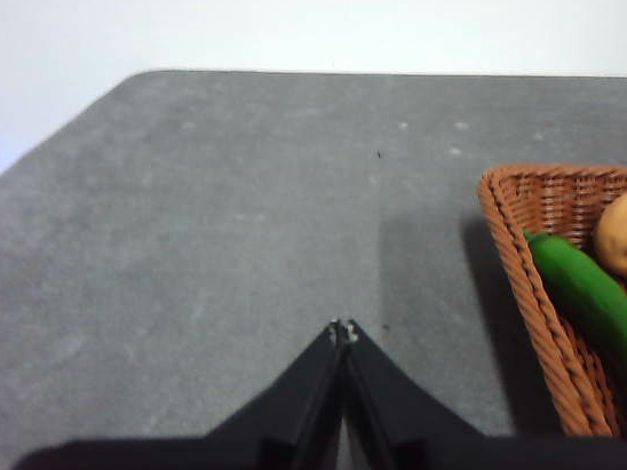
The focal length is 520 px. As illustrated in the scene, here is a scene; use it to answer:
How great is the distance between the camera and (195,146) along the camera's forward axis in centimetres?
53.1

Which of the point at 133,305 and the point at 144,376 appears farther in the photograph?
the point at 133,305

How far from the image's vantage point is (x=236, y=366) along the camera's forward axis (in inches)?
11.28

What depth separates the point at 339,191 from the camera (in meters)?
0.452

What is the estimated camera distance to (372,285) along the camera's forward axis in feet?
1.125

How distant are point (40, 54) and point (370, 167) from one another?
54.0 centimetres

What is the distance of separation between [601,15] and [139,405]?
2.420 ft

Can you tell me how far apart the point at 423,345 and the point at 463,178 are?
0.220 meters

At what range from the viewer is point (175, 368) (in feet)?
0.942

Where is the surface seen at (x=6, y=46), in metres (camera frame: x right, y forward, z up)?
(-0.425, 0.746, 0.262)

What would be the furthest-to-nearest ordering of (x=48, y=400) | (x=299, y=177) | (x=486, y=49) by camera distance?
(x=486, y=49) → (x=299, y=177) → (x=48, y=400)

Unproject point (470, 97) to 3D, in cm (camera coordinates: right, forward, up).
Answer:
(20.0, 65.2, 17.5)

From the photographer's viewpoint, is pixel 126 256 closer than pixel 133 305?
No

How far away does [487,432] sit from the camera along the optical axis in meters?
0.246

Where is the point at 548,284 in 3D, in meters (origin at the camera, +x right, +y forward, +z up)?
(0.136, 0.295, -0.029)

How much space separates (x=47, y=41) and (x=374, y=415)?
81.3cm

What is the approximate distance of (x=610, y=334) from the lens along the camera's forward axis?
9.88 inches

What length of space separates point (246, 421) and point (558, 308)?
25.9cm

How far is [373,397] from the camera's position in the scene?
91mm

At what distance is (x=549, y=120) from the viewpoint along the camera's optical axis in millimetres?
585

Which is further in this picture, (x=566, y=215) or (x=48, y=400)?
(x=566, y=215)

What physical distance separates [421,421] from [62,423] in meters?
0.234

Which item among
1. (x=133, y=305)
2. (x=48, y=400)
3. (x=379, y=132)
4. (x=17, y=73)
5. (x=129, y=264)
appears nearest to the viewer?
(x=48, y=400)
